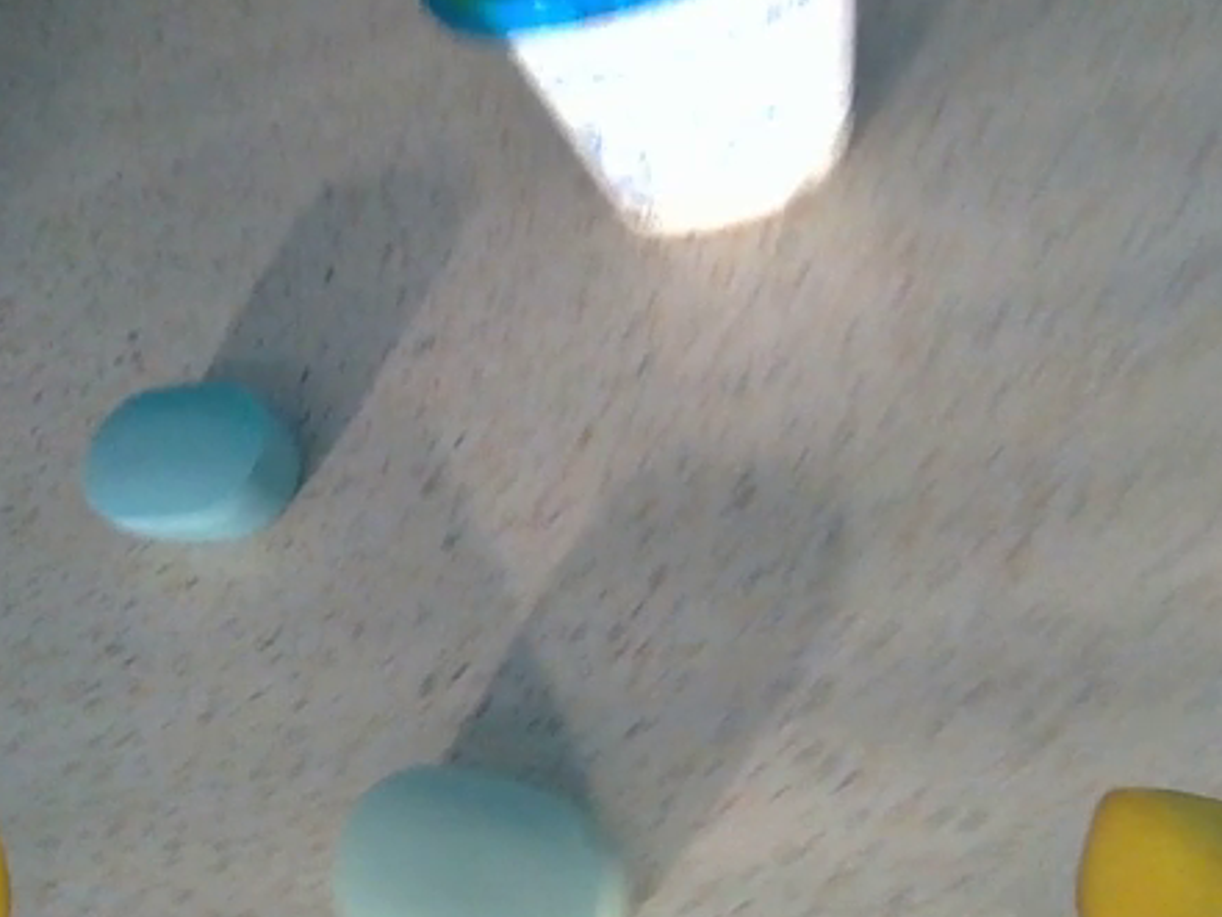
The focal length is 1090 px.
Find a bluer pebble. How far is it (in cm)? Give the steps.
Location: (192, 461)
Edge pixels: (84, 461), (300, 461)
Size in pixels = 300 − 84 = 216 px
Real size ≈ 6.1 cm
Depth = focal length × real size / size in pixels = 1090 × 6.1 / 216 = 30.8 cm
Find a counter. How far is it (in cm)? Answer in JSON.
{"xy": [1073, 577], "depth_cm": 21.8}
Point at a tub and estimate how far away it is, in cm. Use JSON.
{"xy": [671, 9], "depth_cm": 20.9}
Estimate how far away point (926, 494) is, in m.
0.236
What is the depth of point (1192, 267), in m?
0.237
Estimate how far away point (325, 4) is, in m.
0.389
